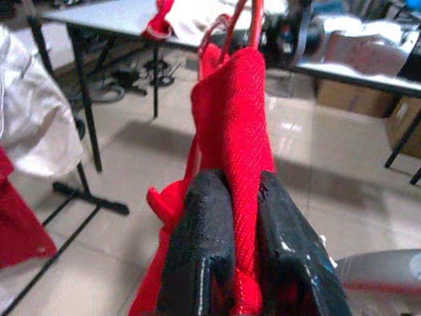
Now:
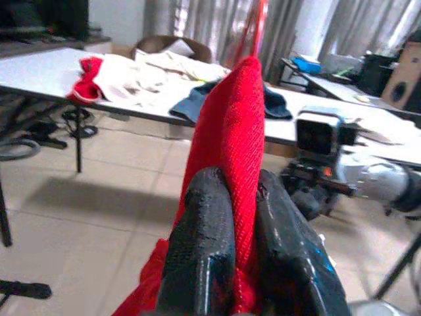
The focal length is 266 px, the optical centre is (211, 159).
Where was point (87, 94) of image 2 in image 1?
[159, 31]
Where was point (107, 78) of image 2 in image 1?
[178, 14]
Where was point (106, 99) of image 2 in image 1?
[176, 36]
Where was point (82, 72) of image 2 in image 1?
[157, 13]
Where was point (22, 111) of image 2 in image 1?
[108, 55]
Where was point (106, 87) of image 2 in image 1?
[176, 24]
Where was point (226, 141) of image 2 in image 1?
on the gripper
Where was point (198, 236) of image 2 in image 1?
on the gripper
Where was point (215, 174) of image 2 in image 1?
on the gripper
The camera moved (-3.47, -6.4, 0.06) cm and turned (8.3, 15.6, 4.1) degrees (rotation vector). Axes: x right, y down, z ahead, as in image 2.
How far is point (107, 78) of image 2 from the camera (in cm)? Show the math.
Match in image 1: (178, 14)
Lens distortion: small
Without the rotation = (178, 14) rotated by (-8.3, -15.6, -4.1) degrees = (95, 57)
Shift in y = 57 − 78 = -21 px
Pixels from centre = 57 − 159 = -102 px
Depth = (focal length × move down − pixels from centre × move ahead) / shift = (266 × (-6.4) − (-102) × 0.06) / (-21) = (-1702.4 − (-6.12)) / (-21) = -1696.28 / (-21) = 80.8 cm
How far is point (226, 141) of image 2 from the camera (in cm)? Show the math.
Match in image 1: it moves with the camera, so can't triangulate
Depth ≈ 8.1 cm
